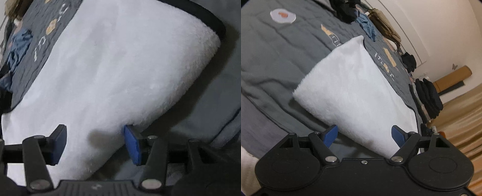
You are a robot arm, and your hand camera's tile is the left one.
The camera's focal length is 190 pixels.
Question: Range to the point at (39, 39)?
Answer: Depth: 23 in.

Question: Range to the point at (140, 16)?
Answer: Depth: 7 in.

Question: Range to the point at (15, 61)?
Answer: Depth: 30 in.

